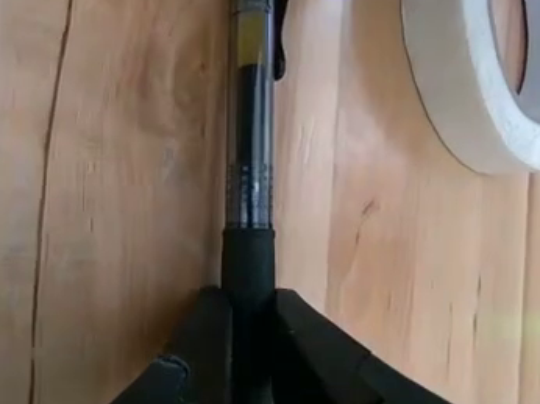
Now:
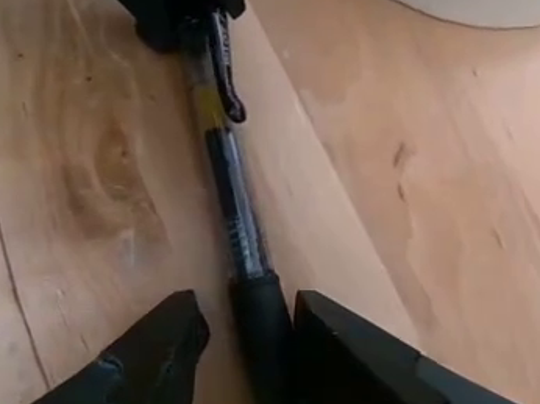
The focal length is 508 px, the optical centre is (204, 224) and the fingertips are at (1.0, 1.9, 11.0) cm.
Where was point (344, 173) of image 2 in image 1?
[335, 199]
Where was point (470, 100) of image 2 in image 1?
[419, 194]
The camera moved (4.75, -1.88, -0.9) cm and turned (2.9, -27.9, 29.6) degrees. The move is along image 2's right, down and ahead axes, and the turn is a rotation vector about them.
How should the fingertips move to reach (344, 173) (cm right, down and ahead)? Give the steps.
Same point in image 1: (335, 199)
Lens distortion: small
Corrected for the turn = (335, 199) rotated by (-2.9, 27.9, -29.6) degrees = (615, 66)
Disparity in x = 615 - 344 = 271 px
Pixels from centre = 615 - 204 = 411 px
Depth = (focal length * move right - pixels from centre * move ahead) / disparity = (508 * 4.75 - 411 * (-0.9)) / 271 = (2413 - (-369.9)) / 271 = 2782.9 / 271 = 10.3 cm
Right of the camera = (x - centre x) * depth / focal length = (344 - 204) * 10.3 / 508 = 2.8 cm
Down from the camera = (y - centre y) * depth / focal length = (173 - 224) * 10.3 / 508 = -1.0 cm
From the fingertips = (right, down, depth) - fingertips = (2.8, -1.0, 10.3) - (1.0, 1.9, 11.0) = (1.8, -2.9, -0.7) cm
Is that point where the fingertips would close? no
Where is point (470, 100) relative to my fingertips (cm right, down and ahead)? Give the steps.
Same point in image 1: (419, 194)
Lens distortion: small
Corrected for the turn = (419, 194) rotated by (-2.9, 27.9, -29.6) degrees = (742, -13)
Disparity in x = 742 - 470 = 272 px
Pixels from centre = 742 - 204 = 538 px
Depth = (focal length * move right - pixels from centre * move ahead) / disparity = (508 * 4.75 - 538 * (-0.9)) / 272 = (2413 - (-484.2)) / 272 = 2897.2 / 272 = 10.7 cm
Right of the camera = (x - centre x) * depth / focal length = (470 - 204) * 10.7 / 508 = 5.6 cm
Down from the camera = (y - centre y) * depth / focal length = (100 - 224) * 10.7 / 508 = -2.6 cm
From the fingertips = (right, down, depth) - fingertips = (5.6, -2.6, 10.7) - (1.0, 1.9, 11.0) = (4.6, -4.5, -0.3) cm
Is that point where the fingertips would close? no
